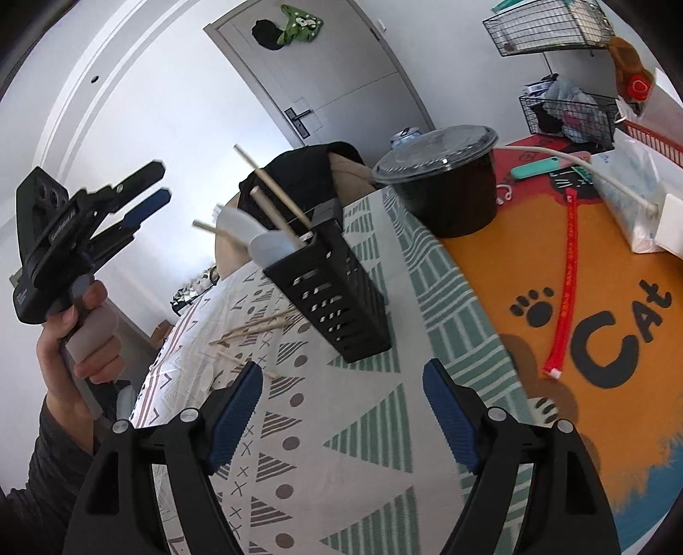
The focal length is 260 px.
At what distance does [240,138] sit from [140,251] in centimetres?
142.2

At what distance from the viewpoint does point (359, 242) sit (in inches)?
15.39

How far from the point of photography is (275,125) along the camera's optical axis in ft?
4.585

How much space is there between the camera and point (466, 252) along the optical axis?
0.893ft

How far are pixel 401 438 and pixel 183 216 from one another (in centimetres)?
216.2

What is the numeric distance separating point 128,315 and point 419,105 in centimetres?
352.3

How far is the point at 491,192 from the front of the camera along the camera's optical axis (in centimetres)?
25.9

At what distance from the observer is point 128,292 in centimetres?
216.6

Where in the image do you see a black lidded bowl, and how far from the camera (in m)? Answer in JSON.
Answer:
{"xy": [445, 179], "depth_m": 0.234}

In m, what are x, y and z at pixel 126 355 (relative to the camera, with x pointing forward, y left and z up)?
(2.010, 2.257, -0.659)

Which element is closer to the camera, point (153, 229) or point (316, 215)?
point (316, 215)

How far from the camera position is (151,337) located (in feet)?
7.875

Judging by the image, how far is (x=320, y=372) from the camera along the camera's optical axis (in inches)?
9.94

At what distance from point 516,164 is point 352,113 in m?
1.396

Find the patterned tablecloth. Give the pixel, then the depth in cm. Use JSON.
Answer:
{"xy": [341, 448], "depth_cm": 18.0}

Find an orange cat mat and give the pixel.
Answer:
(598,325)

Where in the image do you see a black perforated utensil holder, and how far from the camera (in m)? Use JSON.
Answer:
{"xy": [333, 303], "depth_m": 0.197}

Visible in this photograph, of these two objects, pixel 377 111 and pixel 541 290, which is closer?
pixel 541 290

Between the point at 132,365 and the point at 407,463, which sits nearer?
the point at 407,463

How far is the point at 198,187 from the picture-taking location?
1614 mm

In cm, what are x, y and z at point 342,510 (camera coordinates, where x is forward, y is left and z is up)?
(13.9, -0.1, -15.4)

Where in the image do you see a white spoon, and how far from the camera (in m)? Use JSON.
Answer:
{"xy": [259, 243], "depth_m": 0.163}

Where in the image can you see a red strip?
[569, 281]
